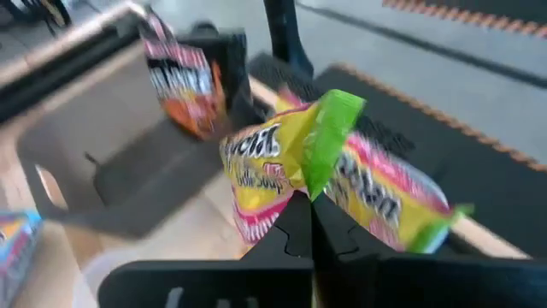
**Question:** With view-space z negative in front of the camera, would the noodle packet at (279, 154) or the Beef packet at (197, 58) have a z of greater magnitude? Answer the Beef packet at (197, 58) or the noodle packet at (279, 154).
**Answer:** the Beef packet

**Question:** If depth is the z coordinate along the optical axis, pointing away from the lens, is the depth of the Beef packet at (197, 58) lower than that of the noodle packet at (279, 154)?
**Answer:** no

